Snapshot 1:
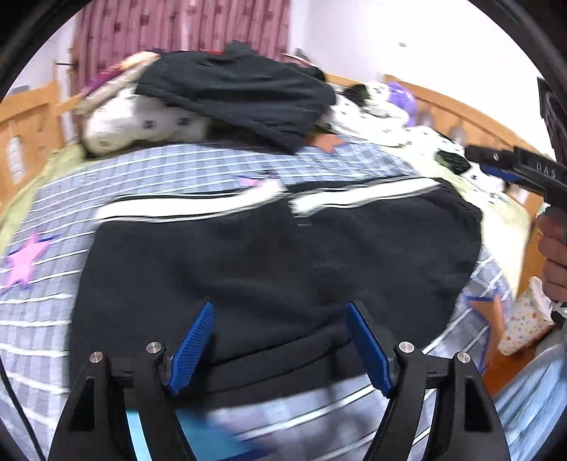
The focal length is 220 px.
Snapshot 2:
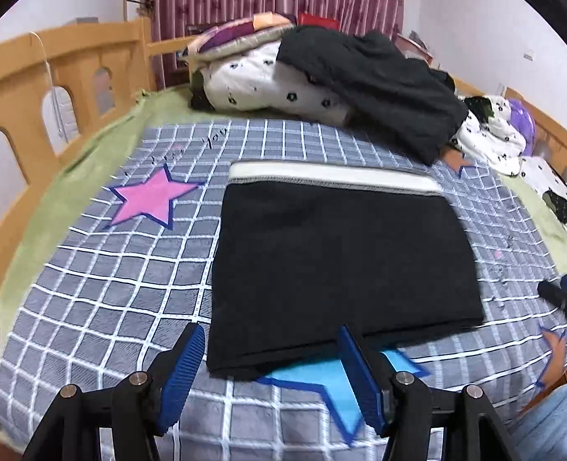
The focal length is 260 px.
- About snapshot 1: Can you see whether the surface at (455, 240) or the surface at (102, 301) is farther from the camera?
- The surface at (455, 240) is the more distant one.
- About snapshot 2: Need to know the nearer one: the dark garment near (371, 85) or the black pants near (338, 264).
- The black pants is closer to the camera.
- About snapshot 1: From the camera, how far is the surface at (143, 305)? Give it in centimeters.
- Roughly 16 centimetres from the viewpoint.
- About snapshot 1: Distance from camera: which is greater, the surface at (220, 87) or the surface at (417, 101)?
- Looks like the surface at (417, 101).
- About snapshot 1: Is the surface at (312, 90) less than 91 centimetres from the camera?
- Yes.
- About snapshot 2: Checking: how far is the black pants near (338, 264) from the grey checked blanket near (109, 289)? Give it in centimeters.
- About 27 centimetres apart.
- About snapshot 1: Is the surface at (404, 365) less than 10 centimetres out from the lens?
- Yes.
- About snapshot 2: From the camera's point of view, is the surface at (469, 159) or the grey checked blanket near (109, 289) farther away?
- That would be the surface at (469, 159).
